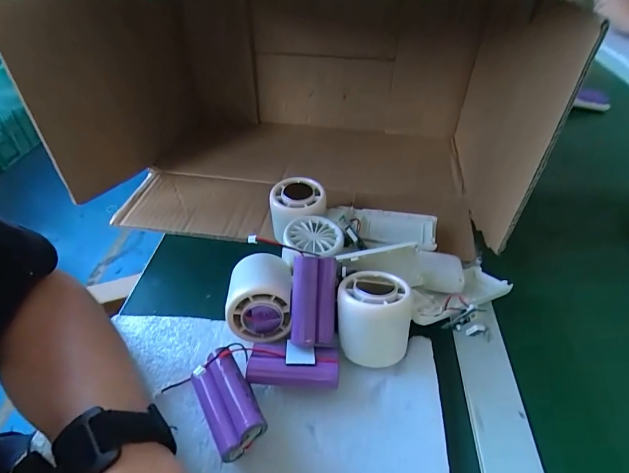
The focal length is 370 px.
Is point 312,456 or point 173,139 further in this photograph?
point 173,139

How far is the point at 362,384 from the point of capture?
273 mm

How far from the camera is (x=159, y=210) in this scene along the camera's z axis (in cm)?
43.2

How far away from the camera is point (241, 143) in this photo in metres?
0.646

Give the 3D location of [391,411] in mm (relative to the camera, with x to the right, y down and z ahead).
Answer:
(54, 123, 261)

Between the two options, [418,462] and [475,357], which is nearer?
[418,462]

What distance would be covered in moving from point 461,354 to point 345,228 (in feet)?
0.464

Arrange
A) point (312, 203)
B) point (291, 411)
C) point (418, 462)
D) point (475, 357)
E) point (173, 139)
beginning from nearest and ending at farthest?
1. point (418, 462)
2. point (291, 411)
3. point (475, 357)
4. point (312, 203)
5. point (173, 139)

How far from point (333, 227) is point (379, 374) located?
130 mm

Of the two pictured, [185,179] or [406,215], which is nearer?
[406,215]

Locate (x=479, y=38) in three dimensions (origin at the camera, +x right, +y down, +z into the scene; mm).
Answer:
(181, -217, 405)

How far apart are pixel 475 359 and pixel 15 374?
338mm

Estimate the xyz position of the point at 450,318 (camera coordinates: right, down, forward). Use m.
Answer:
(0.111, 0.067, 0.302)

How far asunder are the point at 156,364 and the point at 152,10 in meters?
0.455

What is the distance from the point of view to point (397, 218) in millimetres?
379

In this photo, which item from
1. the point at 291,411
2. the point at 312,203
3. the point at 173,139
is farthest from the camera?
the point at 173,139

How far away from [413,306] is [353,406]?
0.089 metres

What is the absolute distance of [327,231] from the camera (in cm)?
33.6

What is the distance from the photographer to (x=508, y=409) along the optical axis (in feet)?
0.902

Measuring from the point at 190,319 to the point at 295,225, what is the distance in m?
0.122

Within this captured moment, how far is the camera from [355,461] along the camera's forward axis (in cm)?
24.3

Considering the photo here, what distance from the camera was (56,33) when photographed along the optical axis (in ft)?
1.965

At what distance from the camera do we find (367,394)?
26.9 centimetres
